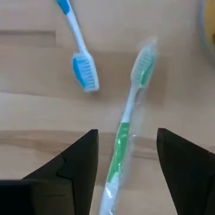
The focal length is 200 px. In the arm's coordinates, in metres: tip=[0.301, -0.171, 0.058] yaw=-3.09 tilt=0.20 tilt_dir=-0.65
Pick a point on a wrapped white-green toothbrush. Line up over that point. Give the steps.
Wrapped white-green toothbrush: at (123, 138)
Going straight down, the gripper lands at: (136, 110)
Error right in the image: about -0.011 m
Error up in the image: about -0.026 m
Image right, in the arm's axes = (cos(yaw), sin(yaw)) = (cos(-3.09), sin(-3.09)) = (-0.999, -0.052)
Image up, in the arm's axes = (-sin(yaw), cos(yaw)) = (0.052, -0.999)
Move = error right * image right + error up * image up = -0.011 * (-0.999, -0.052) + (-0.026) * (0.052, -0.999) = (0.010, 0.027) m
New position = tip + move = (0.301, -0.171) + (0.010, 0.027) = (0.311, -0.144) m
Length of the move = sqrt(0.010^2 + 0.027^2) = 0.029 m
Lined up before moving (within 0.02 m)? 0.029 >= 0.02, so no
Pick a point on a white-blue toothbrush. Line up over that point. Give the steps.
White-blue toothbrush: at (79, 57)
Going straight down, the gripper lands at: (136, 110)
Error right in the image: about -0.046 m
Error up in the image: about 0.046 m
Image right, in the arm's axes = (cos(yaw), sin(yaw)) = (cos(-3.09), sin(-3.09)) = (-0.999, -0.052)
Image up, in the arm's axes = (-sin(yaw), cos(yaw)) = (0.052, -0.999)
Move = error right * image right + error up * image up = -0.046 * (-0.999, -0.052) + 0.046 * (0.052, -0.999) = (0.048, -0.044) m
New position = tip + move = (0.301, -0.171) + (0.048, -0.044) = (0.349, -0.215) m
Length of the move = sqrt(0.048^2 + (-0.044)^2) = 0.065 m
Lined up before moving (within 0.02 m)? 0.065 >= 0.02, so no
